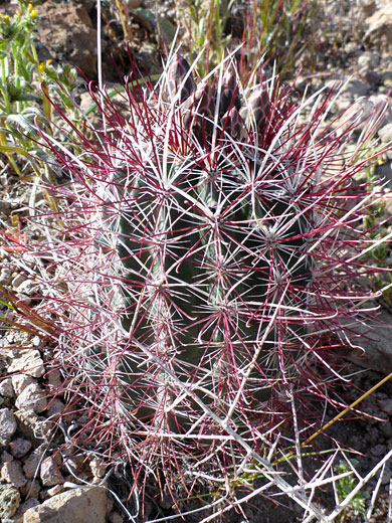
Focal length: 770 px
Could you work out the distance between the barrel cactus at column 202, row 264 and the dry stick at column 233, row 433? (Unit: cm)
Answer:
6.6
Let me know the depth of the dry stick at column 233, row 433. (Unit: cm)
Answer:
27.3
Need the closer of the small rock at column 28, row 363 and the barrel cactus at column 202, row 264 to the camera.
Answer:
barrel cactus
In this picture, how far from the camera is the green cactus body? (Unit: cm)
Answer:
30.7
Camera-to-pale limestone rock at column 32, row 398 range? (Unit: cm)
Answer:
36.3
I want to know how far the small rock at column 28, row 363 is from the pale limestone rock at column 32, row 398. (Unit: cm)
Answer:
1.9
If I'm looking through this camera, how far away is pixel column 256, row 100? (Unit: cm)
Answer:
31.8
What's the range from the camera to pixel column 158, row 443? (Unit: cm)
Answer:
34.7
